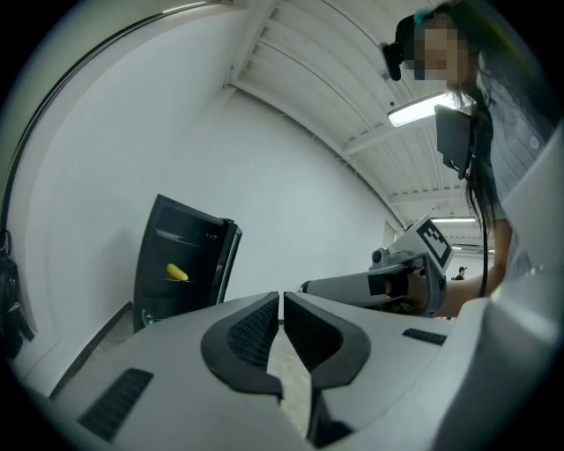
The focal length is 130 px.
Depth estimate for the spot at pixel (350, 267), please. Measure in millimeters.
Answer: It's roughly 2196mm from the lens.
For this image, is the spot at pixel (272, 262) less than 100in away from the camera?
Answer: yes
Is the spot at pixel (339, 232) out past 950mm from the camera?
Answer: yes
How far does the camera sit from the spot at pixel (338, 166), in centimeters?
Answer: The spot at pixel (338, 166) sits about 209.9cm away.
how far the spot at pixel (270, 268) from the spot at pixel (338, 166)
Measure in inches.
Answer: About 78.0in apart.
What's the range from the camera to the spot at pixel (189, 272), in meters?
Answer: Its depth is about 0.717m.
